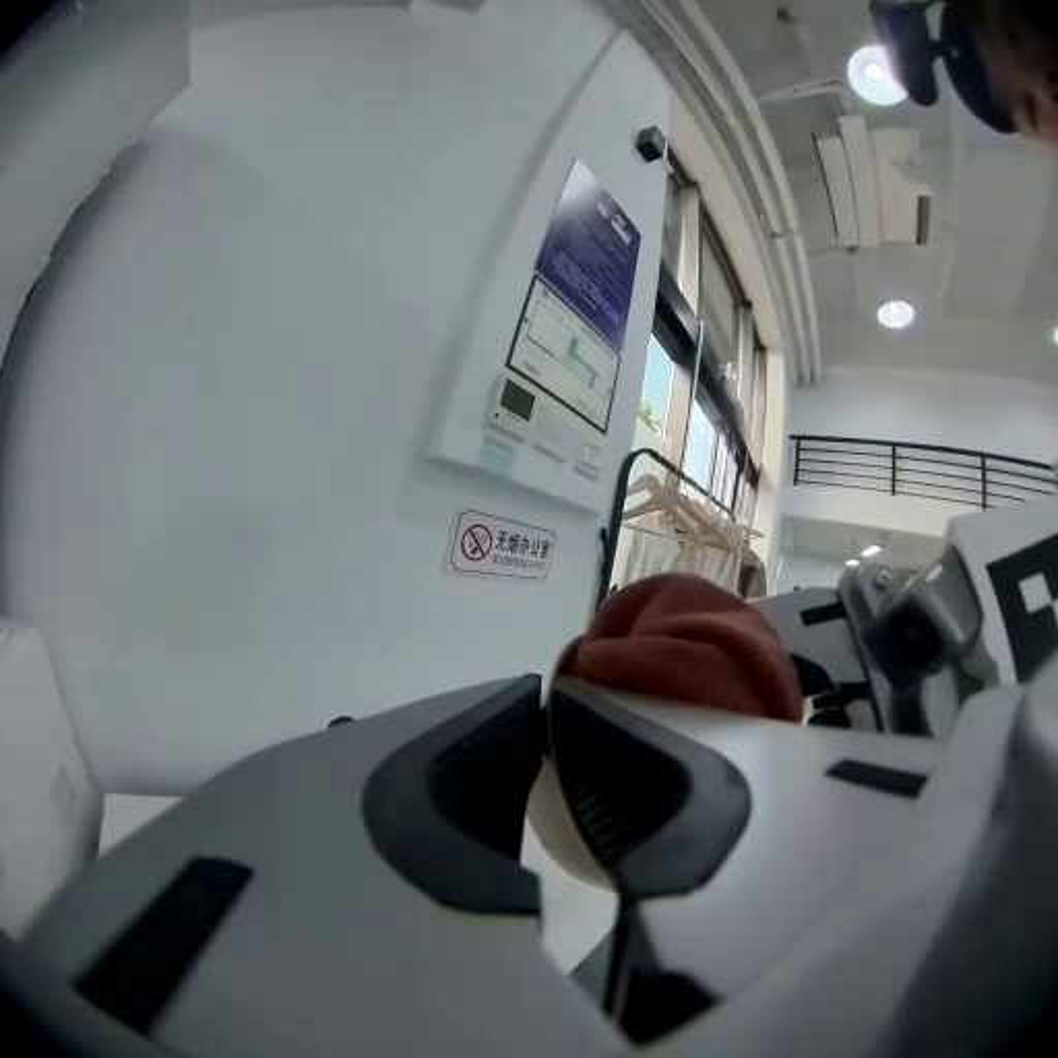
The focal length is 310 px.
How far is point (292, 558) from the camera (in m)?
0.35
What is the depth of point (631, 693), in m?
0.09
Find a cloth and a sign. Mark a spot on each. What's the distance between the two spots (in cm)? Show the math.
Cloth: at (738, 656), depth ~ 8.9 cm
Sign: at (490, 546), depth ~ 57.5 cm
Offset across the image ~ 14.9 cm
Depth offset = 57.5 - 8.9 = 48.6 cm
Distance = sqrt(offset across the image**2 + depth offset**2) = sqrt(14.9**2 + 48.6**2) = 50.8 cm
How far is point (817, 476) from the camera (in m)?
3.36
